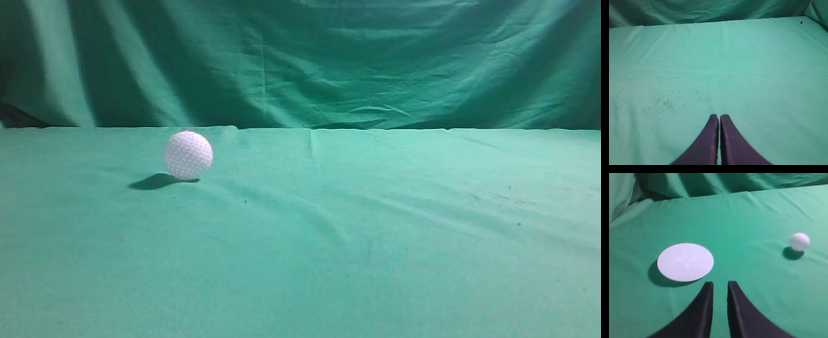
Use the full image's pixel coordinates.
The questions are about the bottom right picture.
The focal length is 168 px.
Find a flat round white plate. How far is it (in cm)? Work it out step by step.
Location: (685, 261)
Edge pixels: (657, 262), (713, 262)
Size in the image = 713 - 657 = 56 px
Actual size ~ 11.8 cm
Distance from the camera = focal length * actual size / size in the image = 168 * 11.8 / 56 = 35.4 cm
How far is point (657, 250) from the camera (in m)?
0.406
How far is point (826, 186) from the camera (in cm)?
70.0
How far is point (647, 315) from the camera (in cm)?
27.2
